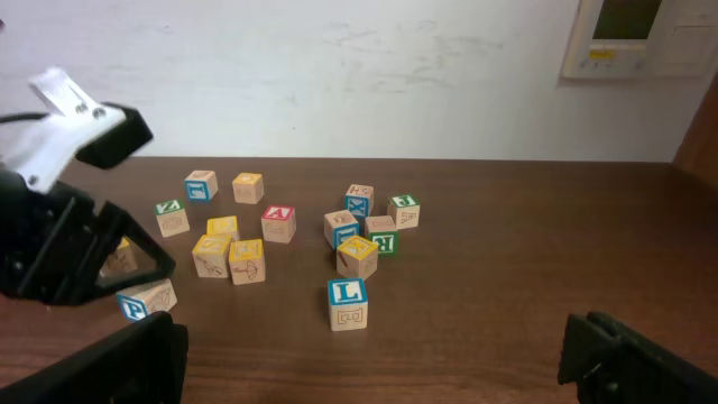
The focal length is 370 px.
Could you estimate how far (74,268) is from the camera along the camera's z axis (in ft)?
0.721

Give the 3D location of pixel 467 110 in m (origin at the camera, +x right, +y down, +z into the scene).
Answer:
(0.182, -0.148, 0.595)

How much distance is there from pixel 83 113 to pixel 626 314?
46.5 cm

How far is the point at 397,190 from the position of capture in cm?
53.3

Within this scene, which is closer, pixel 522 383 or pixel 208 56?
pixel 522 383

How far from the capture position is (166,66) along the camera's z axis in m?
0.557

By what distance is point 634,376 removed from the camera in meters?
0.067

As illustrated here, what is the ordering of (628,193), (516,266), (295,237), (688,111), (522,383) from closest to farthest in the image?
1. (522,383)
2. (516,266)
3. (295,237)
4. (628,193)
5. (688,111)

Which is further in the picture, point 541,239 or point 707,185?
point 707,185

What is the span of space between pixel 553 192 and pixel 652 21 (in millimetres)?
287

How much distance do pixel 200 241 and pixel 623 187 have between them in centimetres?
59.6

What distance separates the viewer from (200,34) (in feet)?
1.757

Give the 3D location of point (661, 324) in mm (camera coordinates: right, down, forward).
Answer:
(269, 109, 318)

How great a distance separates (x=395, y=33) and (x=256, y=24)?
0.671ft

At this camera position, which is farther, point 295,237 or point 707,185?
point 707,185

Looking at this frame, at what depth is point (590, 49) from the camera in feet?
1.789

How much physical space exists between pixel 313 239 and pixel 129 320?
193mm

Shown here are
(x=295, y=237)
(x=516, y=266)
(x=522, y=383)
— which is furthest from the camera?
(x=295, y=237)

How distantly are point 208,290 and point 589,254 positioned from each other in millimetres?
409

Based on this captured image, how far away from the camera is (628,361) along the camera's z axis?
6.9 centimetres

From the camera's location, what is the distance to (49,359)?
27.8 centimetres

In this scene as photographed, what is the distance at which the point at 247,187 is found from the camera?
483 millimetres

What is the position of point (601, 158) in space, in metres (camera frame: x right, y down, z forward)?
(0.437, -0.074, 0.641)
